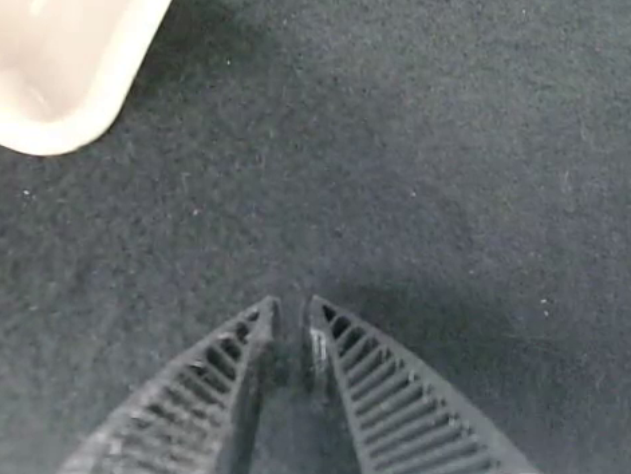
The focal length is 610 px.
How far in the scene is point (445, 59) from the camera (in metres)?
0.15

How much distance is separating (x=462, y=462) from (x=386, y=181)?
0.08m

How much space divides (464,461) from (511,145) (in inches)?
3.50

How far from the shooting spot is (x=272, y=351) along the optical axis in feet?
0.39

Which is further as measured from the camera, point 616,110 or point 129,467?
point 616,110

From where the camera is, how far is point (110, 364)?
0.13 m

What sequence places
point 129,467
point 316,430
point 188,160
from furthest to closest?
point 188,160
point 316,430
point 129,467

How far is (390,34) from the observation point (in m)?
0.16

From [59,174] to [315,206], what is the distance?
0.06 metres

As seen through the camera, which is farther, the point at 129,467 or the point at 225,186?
the point at 225,186

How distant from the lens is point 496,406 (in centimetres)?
13.5

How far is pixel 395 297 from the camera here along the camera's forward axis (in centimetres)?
14.0

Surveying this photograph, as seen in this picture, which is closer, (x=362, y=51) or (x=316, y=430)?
(x=316, y=430)

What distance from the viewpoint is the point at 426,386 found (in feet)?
0.33

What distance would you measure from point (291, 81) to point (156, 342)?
0.232ft

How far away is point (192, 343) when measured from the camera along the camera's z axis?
13.6cm

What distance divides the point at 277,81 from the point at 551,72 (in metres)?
0.07

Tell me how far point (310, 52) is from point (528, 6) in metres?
0.06

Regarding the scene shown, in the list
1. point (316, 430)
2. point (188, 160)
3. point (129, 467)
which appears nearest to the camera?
point (129, 467)

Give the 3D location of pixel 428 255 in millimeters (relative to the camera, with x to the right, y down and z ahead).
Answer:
(27, 4, 142)

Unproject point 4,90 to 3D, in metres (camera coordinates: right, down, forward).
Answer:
(-0.061, -0.029, 0.123)

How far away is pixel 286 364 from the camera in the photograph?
0.420 ft

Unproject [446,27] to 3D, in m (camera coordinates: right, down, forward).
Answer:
(0.034, -0.054, 0.157)
